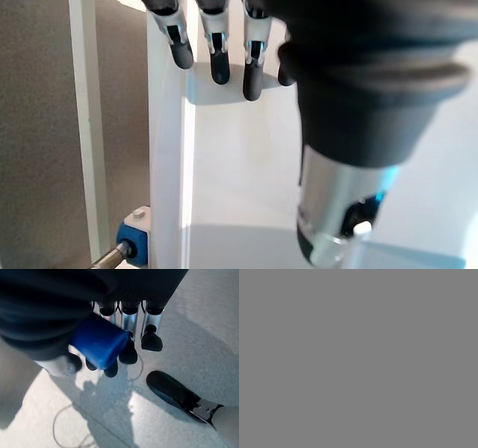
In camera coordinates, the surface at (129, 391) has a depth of 40.4 cm.
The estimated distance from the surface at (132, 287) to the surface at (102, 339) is 3.8 cm.
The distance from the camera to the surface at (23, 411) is 41.8 cm.
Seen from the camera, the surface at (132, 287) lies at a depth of 7.0 cm.
